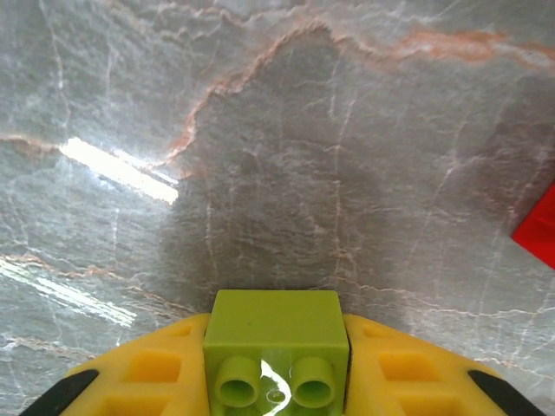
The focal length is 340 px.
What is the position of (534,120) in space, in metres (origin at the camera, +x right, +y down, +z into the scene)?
(0.057, -0.019, 0.076)

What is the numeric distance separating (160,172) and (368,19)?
5.5 centimetres

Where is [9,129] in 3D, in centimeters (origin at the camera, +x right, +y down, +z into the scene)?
(-6.1, -1.7, 7.5)

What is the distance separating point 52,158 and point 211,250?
0.139 feet

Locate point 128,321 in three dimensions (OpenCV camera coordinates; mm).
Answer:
(-43, 33, 95)

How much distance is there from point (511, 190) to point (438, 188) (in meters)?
0.02

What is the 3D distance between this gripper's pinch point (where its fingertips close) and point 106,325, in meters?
0.05

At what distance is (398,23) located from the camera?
0.223 ft

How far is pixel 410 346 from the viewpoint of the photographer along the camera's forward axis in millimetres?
72

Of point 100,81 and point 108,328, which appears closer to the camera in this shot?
point 100,81

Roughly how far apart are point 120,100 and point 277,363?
66 mm

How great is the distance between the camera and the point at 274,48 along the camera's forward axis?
6.9 cm

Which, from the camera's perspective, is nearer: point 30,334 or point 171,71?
point 171,71

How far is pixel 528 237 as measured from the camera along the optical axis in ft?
0.27

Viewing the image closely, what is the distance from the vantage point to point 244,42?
69 millimetres

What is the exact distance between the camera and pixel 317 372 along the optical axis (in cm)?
6.9

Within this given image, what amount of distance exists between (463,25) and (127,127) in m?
0.07

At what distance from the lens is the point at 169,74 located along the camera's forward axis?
7.1cm

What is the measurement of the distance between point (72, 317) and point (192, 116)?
6.8 centimetres

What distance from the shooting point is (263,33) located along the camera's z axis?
0.224ft

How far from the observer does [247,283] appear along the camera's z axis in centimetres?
9.1

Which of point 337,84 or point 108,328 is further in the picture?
point 108,328

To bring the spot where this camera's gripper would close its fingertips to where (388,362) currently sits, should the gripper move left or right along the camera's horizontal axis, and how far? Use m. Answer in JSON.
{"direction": "right", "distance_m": 0.022}

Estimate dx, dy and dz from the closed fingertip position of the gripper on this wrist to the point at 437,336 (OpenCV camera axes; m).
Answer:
(0.046, 0.004, 0.006)
